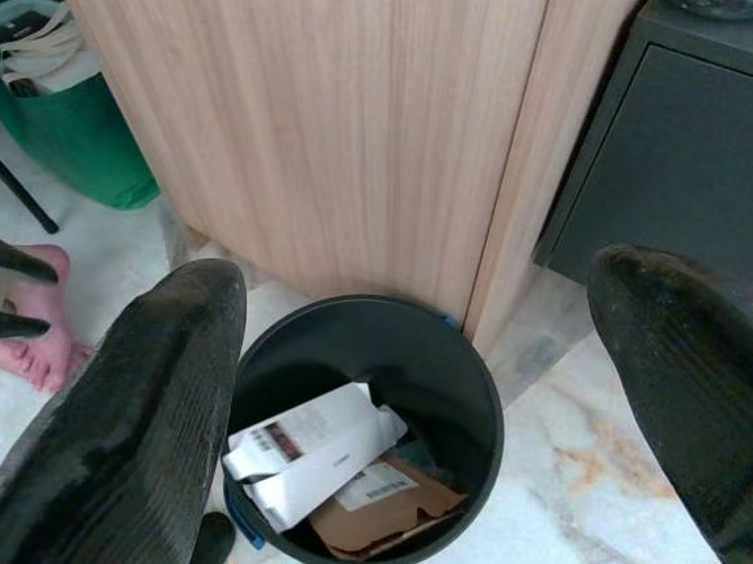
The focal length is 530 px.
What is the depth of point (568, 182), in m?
0.567
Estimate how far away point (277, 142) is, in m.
0.569
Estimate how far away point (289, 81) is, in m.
0.481
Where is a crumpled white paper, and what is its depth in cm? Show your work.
Location: (307, 457)
Edges: (286, 410), (345, 484)
Size in the image = √((345 - 286)² + (484 - 410)²) = 95 px
Physical size ≈ 11.3 cm
Depth = focal length · physical size / size in the image = 530 · 11.3 / 95 = 63.0 cm
